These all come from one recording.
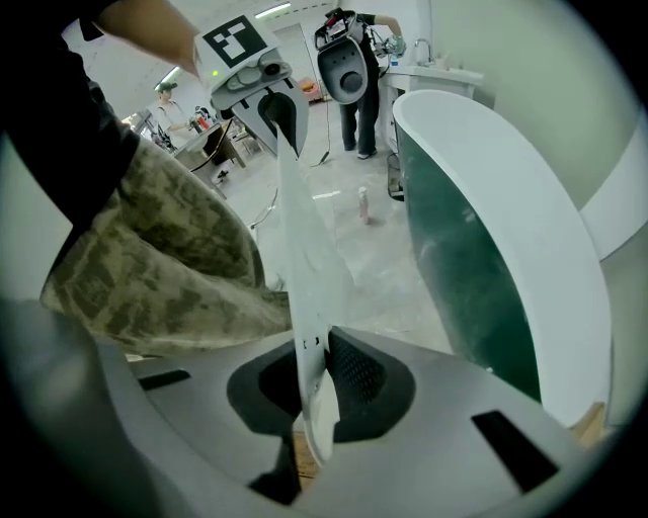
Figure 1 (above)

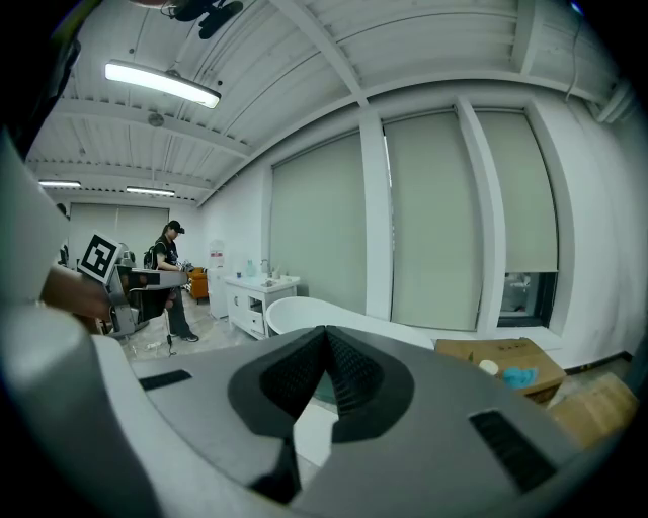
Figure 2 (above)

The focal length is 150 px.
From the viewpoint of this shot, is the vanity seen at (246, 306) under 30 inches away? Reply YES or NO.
NO
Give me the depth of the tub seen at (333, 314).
About 55.6 inches
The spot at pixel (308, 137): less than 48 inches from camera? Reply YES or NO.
NO
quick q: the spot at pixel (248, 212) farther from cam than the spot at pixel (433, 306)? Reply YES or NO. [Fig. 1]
YES
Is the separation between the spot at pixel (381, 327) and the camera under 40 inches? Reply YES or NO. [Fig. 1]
YES
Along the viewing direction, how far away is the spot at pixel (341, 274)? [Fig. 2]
About 65.2 inches
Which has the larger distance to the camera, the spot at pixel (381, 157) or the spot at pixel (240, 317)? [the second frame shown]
The spot at pixel (240, 317)
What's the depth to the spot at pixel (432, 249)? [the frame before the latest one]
About 21.2 inches
